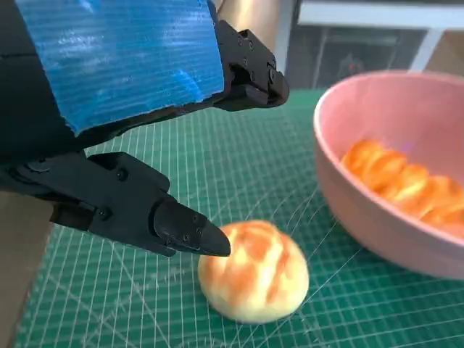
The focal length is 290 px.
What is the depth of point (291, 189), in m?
0.304
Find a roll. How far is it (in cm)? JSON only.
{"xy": [254, 271], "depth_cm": 19.1}
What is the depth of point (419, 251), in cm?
16.8
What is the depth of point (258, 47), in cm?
11.3
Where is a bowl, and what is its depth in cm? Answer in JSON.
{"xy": [377, 211], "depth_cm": 16.7}
